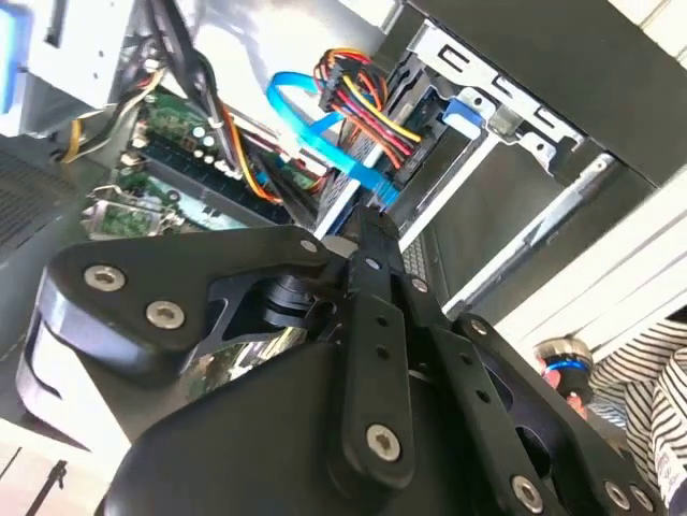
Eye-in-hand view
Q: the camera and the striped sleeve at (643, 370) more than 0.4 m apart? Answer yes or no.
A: yes
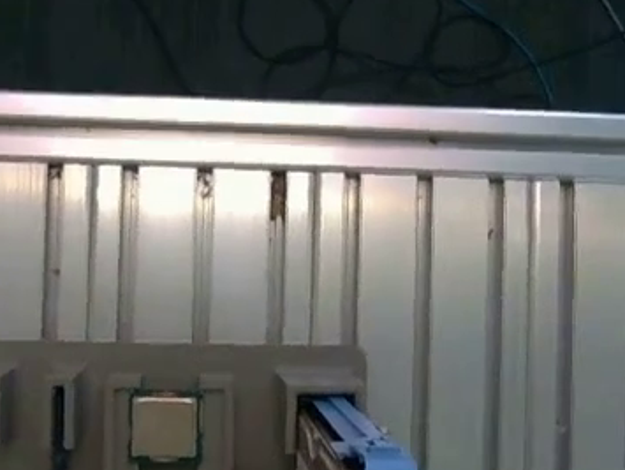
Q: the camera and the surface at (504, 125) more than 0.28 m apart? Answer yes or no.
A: yes
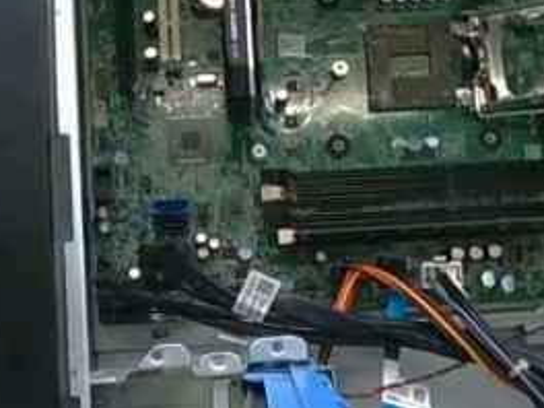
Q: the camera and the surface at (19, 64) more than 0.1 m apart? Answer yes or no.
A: yes
